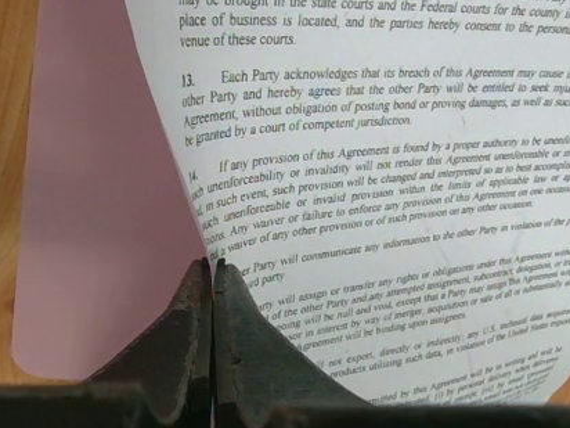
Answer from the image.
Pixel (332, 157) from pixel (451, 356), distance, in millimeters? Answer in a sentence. The direct distance between pixel (332, 157) and pixel (451, 356) works out to 113 mm.
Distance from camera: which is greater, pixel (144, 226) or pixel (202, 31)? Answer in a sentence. Seen from the camera, of pixel (144, 226) and pixel (202, 31) the further one is pixel (144, 226).
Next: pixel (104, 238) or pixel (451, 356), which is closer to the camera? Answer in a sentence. Of pixel (104, 238) and pixel (451, 356), the shallower in depth is pixel (104, 238).
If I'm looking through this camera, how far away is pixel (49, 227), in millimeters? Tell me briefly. The picture puts pixel (49, 227) at a depth of 165 mm.
